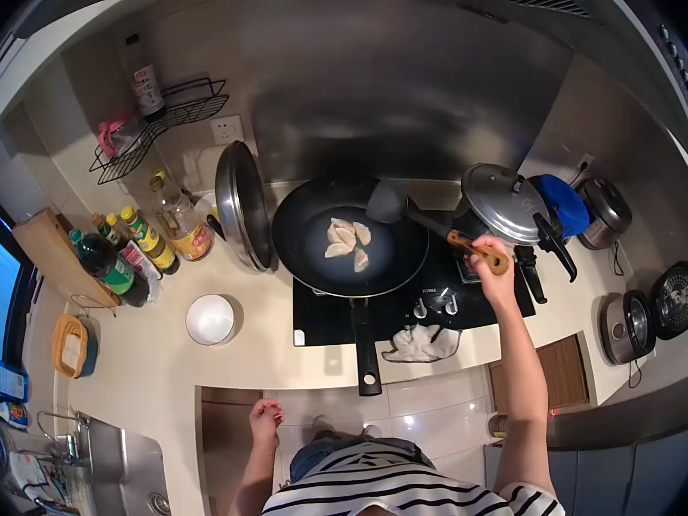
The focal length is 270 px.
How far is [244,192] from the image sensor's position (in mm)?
693

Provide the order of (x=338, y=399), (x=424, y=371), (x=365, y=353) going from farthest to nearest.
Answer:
(x=338, y=399) → (x=424, y=371) → (x=365, y=353)

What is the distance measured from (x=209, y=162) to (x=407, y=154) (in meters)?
0.623

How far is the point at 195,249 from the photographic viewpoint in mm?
652

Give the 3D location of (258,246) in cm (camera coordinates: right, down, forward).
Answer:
(-25.2, -3.6, 75.2)

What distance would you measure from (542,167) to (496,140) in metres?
0.208

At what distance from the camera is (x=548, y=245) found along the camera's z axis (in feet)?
1.586

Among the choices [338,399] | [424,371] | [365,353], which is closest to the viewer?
[365,353]

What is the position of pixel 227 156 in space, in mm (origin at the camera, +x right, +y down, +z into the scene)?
(-233, -205, 469)

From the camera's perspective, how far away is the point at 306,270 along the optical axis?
609 mm

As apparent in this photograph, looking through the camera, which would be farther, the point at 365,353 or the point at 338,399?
the point at 338,399

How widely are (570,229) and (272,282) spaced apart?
1.013m

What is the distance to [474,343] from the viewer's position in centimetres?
61.1

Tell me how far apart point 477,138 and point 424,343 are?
752 mm

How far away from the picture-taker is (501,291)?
0.335m

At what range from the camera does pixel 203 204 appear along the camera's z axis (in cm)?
76.5

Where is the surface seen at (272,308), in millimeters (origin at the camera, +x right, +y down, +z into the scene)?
(-179, 127, 641)

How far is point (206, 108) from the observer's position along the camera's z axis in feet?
1.548

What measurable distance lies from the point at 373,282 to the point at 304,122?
2.023ft

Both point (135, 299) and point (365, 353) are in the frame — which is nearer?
point (365, 353)

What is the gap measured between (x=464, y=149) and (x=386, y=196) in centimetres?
47.2

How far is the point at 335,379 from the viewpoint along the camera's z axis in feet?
1.866

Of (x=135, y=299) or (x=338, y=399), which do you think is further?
(x=338, y=399)
